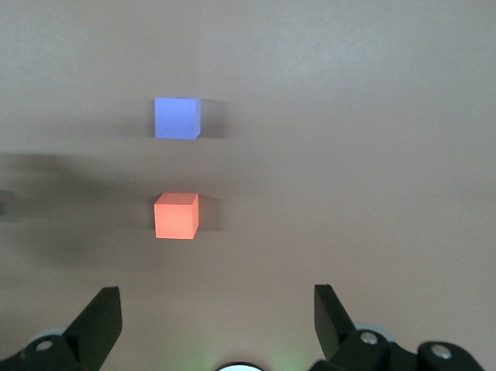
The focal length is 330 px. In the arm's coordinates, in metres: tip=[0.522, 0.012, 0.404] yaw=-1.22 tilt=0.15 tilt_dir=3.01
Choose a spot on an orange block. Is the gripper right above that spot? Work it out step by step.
Orange block: at (176, 214)
Spot straight below the gripper: (247, 147)
Offset right in the image ≈ -0.112 m
Offset up in the image ≈ -0.100 m
Image right, in the arm's axes = (cos(yaw), sin(yaw)) = (cos(-1.22), sin(-1.22)) = (0.344, -0.939)
Image up, in the arm's axes = (-sin(yaw), cos(yaw)) = (0.939, 0.344)
Move = offset right × image right + offset up × image up = -0.112 × (0.344, -0.939) + (-0.100) × (0.939, 0.344) = (-0.132, 0.071) m
New position = tip + move = (0.522, 0.012) + (-0.132, 0.071) = (0.390, 0.083) m
Length of the move = √((-0.132)² + 0.071²) = 0.150 m
Lined up (within 0.02 m)? 0.150 ≥ 0.02, so no
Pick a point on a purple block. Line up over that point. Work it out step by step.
Purple block: at (176, 119)
Spot straight below the gripper: (247, 147)
Offset right in the image ≈ -0.102 m
Offset up in the image ≈ 0.055 m
Image right, in the arm's axes = (cos(yaw), sin(yaw)) = (cos(-1.22), sin(-1.22)) = (0.344, -0.939)
Image up, in the arm's axes = (-sin(yaw), cos(yaw)) = (0.939, 0.344)
Move = offset right × image right + offset up × image up = -0.102 × (0.344, -0.939) + 0.055 × (0.939, 0.344) = (0.017, 0.115) m
New position = tip + move = (0.522, 0.012) + (0.017, 0.115) = (0.539, 0.127) m
Length of the move = √(0.017² + 0.115²) = 0.116 m
Lined up before moving (within 0.02 m)? 0.116 ≥ 0.02, so no
